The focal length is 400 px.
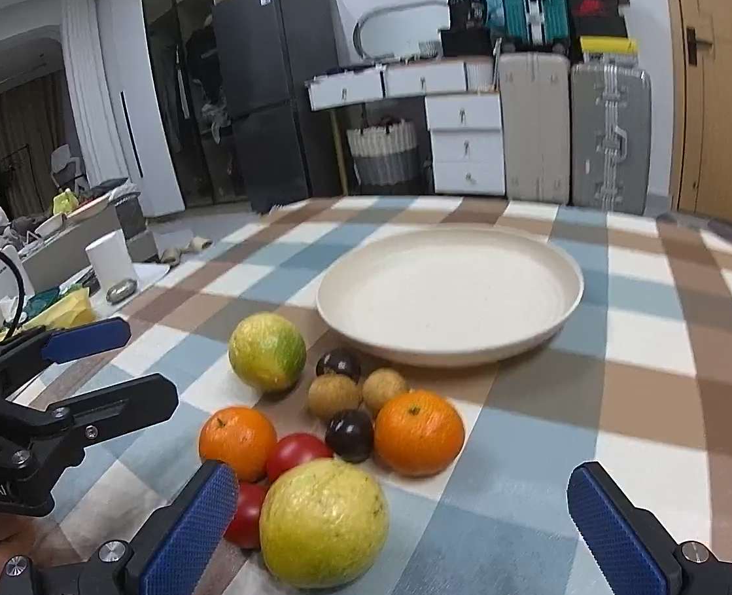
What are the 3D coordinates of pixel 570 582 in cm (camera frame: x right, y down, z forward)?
(8.3, 11.5, 11.8)

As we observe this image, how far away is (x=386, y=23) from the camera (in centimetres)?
205.0

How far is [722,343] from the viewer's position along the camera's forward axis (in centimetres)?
21.9

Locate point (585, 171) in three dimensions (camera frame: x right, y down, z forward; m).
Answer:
(1.001, -0.625, 1.617)

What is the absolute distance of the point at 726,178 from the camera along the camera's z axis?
5.109 feet

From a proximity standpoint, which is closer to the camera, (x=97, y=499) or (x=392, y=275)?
(x=97, y=499)

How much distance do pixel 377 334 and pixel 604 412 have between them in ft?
0.56

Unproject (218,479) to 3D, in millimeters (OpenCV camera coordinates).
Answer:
(-41, 47, 94)

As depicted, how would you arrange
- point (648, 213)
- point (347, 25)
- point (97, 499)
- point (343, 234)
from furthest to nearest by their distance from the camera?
point (347, 25), point (648, 213), point (343, 234), point (97, 499)

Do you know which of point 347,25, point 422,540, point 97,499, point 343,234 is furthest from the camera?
point 347,25

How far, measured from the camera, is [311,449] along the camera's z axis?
17.9 cm

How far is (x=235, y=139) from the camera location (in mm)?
2480

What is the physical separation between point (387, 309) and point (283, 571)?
9.02 inches

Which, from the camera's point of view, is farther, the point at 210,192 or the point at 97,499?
the point at 210,192

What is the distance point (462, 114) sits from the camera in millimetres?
1802

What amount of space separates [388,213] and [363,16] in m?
2.22

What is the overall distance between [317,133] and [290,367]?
2318mm

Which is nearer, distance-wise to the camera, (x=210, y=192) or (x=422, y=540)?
(x=422, y=540)

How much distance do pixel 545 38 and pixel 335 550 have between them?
2055 millimetres

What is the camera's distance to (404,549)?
0.15m

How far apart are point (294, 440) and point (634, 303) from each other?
0.29m

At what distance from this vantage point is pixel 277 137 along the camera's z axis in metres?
2.31

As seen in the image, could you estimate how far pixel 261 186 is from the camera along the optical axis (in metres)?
2.58
